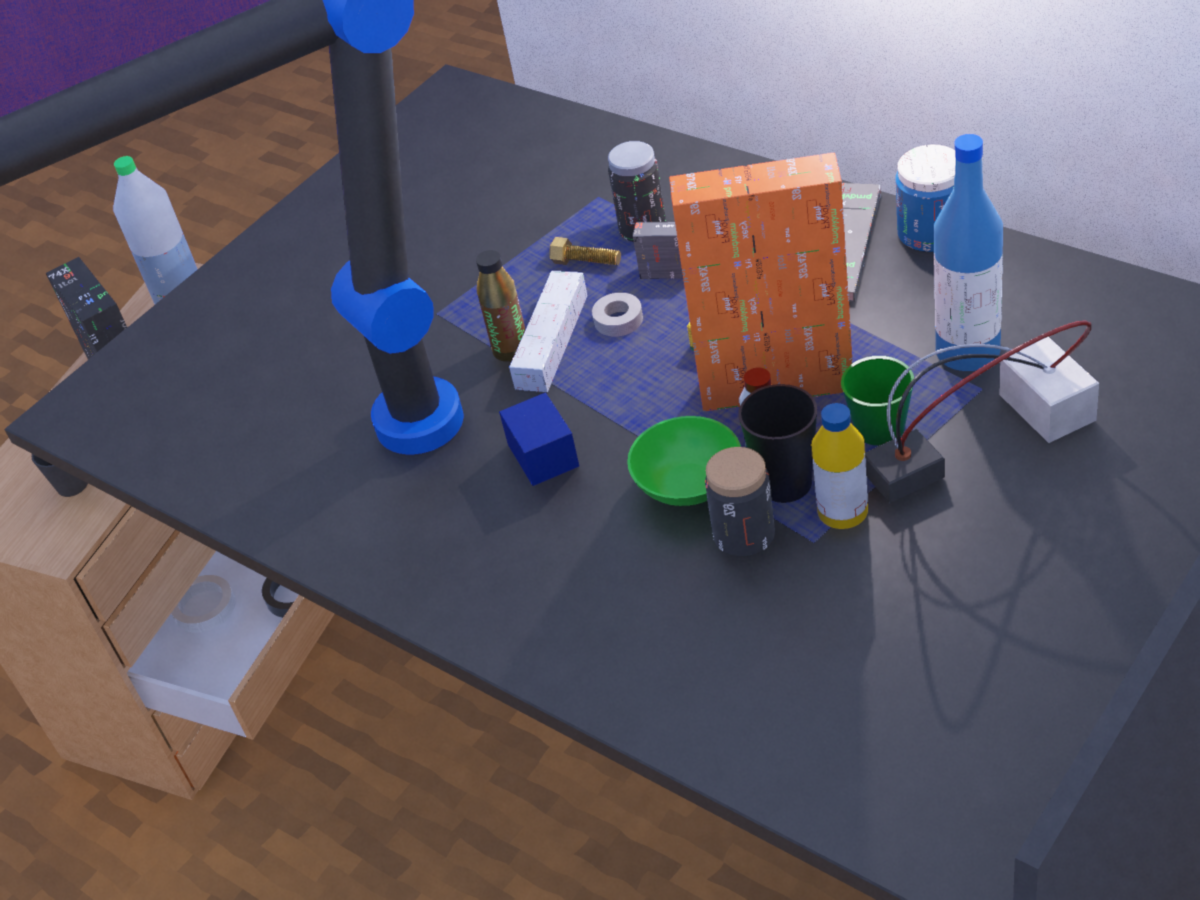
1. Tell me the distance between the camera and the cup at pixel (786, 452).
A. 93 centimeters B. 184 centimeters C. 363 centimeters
B
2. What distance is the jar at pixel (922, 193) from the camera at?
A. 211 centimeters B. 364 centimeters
A
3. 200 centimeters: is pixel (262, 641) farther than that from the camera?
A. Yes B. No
A
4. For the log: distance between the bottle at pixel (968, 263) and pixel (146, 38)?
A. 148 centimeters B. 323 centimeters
B
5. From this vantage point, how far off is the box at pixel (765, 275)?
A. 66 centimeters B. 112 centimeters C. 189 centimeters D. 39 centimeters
C
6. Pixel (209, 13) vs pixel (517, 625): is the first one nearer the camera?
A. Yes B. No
B
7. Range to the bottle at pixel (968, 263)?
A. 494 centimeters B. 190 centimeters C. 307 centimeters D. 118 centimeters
B
